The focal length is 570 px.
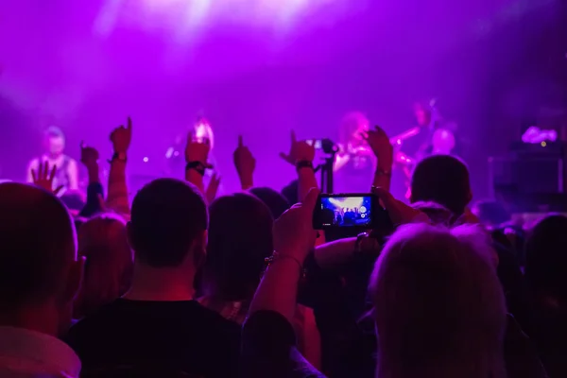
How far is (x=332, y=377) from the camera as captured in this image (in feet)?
5.90

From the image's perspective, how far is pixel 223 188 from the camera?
10.8 m

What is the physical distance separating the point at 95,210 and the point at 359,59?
335 inches

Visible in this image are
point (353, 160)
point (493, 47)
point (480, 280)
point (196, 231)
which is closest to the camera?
point (480, 280)

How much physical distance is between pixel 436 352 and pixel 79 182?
946 centimetres

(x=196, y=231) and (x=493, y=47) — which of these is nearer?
(x=196, y=231)

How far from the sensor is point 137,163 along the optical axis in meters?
11.0

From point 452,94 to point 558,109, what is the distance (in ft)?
6.32

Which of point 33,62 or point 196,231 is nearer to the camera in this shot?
point 196,231

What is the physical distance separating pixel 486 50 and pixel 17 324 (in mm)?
10055

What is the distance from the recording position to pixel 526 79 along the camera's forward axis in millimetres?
9500

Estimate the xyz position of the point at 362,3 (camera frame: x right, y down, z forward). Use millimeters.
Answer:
(1440, -3388, 10328)

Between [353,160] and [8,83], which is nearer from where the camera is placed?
[353,160]

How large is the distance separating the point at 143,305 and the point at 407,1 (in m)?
9.84

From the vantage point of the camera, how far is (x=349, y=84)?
432 inches

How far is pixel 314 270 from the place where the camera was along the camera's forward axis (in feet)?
5.60

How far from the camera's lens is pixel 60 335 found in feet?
3.75

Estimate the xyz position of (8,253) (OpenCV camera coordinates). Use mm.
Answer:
(-518, 122, 1065)

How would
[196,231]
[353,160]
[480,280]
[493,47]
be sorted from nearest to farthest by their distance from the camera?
[480,280]
[196,231]
[353,160]
[493,47]

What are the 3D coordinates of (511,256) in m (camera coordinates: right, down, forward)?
(0.82, 0.24, 2.04)

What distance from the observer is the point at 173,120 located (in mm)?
11297

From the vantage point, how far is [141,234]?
1.61 meters

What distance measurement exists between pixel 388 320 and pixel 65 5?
34.0 feet
